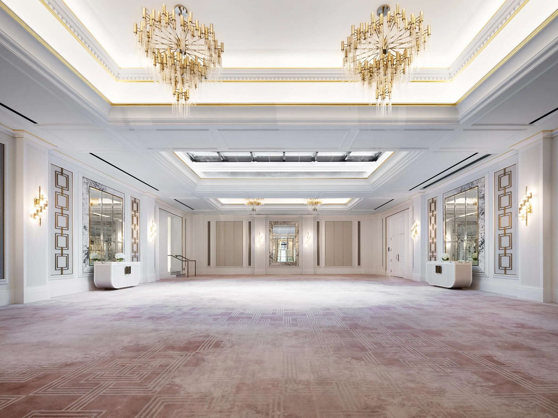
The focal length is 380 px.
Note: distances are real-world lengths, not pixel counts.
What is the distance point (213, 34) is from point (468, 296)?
7337 mm

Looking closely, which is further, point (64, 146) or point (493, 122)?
point (64, 146)

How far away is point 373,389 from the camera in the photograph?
8.41 ft

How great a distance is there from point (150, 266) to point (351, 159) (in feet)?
26.3

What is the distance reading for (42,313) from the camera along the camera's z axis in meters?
5.96

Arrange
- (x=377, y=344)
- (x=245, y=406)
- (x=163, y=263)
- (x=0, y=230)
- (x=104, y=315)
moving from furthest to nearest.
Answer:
(x=163, y=263) → (x=0, y=230) → (x=104, y=315) → (x=377, y=344) → (x=245, y=406)

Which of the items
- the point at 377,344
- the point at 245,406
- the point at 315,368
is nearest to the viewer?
the point at 245,406

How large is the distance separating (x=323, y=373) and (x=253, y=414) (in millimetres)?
877

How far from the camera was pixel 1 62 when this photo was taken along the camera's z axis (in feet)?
14.8

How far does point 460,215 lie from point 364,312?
21.2 ft

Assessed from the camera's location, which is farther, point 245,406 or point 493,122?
point 493,122

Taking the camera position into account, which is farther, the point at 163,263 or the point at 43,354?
the point at 163,263

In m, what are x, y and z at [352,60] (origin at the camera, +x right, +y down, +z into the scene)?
(0.97, -1.95, 5.03)

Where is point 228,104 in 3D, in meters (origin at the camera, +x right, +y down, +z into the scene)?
(-0.85, -1.75, 6.45)

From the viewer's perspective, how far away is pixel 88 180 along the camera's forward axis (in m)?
10.0

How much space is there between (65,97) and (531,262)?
8.81 meters

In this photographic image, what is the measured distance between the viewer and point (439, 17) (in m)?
5.20

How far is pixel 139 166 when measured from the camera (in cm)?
976

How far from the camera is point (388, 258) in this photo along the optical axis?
1842cm

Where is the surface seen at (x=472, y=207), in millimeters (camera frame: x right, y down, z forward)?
(5203, -47, 10286)

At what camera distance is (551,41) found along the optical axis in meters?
4.26

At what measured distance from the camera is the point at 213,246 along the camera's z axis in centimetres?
2035

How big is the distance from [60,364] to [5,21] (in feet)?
11.8
